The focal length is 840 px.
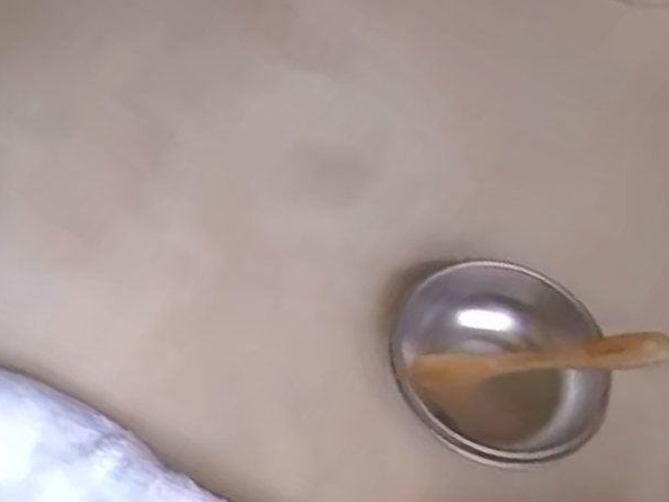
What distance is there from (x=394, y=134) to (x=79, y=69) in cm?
25.9

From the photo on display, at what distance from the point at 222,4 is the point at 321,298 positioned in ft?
0.993

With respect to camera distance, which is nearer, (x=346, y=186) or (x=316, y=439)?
(x=316, y=439)

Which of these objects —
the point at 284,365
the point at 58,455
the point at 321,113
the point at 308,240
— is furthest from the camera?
the point at 321,113

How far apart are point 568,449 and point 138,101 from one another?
15.24 inches

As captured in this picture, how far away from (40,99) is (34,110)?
0.013 metres

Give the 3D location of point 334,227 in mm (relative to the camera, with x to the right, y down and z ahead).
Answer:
(0, -16, 555)

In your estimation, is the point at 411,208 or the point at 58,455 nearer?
the point at 58,455

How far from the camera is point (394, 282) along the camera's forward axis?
1.739ft

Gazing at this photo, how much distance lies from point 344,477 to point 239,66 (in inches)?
12.91

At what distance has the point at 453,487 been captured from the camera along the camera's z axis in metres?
0.462

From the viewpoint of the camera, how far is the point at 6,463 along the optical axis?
44.1 centimetres

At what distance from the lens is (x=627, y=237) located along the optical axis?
1.959ft

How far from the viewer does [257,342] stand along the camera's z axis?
1.658ft

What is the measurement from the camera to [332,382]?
49.3cm

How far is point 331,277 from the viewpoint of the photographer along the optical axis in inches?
21.01

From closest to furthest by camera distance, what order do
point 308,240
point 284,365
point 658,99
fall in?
point 284,365 < point 308,240 < point 658,99

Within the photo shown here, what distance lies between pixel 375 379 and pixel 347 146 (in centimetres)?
18.0

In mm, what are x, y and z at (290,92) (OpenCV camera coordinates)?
(-34, -119, 624)

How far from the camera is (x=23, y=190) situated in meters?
0.568

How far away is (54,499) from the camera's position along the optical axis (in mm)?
433

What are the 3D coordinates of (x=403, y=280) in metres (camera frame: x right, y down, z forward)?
(0.042, 0.018, 0.526)
